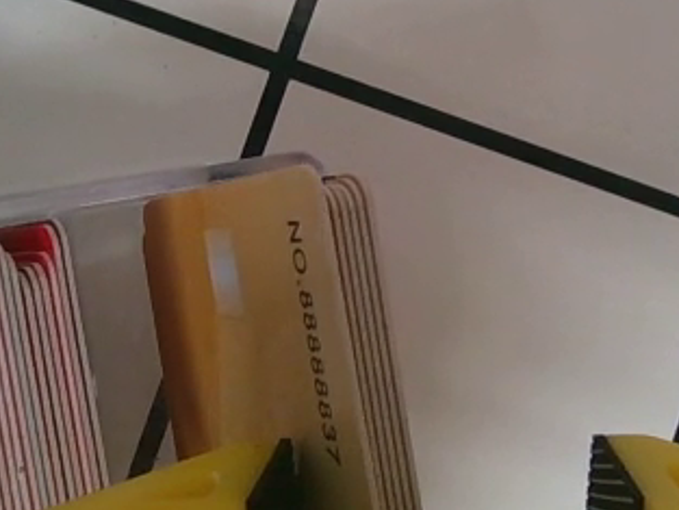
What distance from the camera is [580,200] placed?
166mm

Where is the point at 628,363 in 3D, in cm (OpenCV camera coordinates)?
(5.8, 2.2, 17.0)

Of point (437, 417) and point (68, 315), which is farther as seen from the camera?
point (437, 417)

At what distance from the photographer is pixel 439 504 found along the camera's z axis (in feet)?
0.566

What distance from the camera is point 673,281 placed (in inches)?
6.61

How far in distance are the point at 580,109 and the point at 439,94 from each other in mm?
28

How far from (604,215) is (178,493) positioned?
11.2 centimetres

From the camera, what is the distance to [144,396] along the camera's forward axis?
0.557 ft

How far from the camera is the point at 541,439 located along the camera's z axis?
17.1cm

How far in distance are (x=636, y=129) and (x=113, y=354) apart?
0.362 feet

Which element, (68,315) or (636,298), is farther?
(636,298)

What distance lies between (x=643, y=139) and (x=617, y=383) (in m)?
0.049

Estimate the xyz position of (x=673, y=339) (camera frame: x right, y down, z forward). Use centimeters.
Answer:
(6.7, 1.7, 16.9)

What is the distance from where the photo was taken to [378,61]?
6.46 inches

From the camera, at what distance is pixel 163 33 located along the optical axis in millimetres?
164

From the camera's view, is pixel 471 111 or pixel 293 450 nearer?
pixel 293 450

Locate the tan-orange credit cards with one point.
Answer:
[263, 333]

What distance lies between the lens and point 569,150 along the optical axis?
0.165 m
